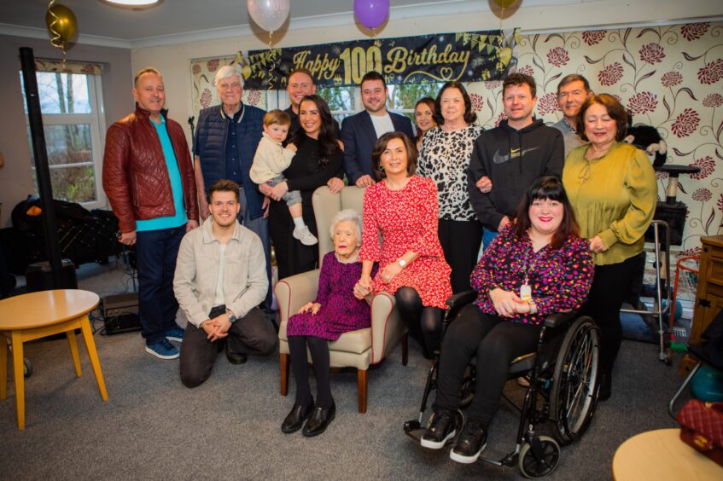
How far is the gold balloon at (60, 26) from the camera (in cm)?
417.6
